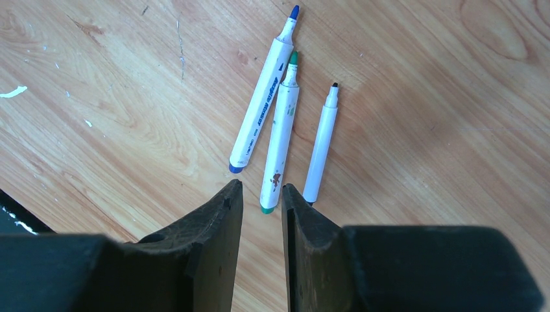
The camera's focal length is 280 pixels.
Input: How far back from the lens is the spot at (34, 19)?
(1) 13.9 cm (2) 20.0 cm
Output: 2
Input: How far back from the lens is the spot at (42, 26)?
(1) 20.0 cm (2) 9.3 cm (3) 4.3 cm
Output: 1
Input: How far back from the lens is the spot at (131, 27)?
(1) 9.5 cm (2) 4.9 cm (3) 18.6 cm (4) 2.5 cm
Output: 3
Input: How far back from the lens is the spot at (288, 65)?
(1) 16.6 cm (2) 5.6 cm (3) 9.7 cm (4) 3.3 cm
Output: 1
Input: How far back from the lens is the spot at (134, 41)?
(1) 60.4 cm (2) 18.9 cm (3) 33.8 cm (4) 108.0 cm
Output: 2
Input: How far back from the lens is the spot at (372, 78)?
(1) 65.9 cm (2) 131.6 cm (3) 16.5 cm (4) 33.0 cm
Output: 3
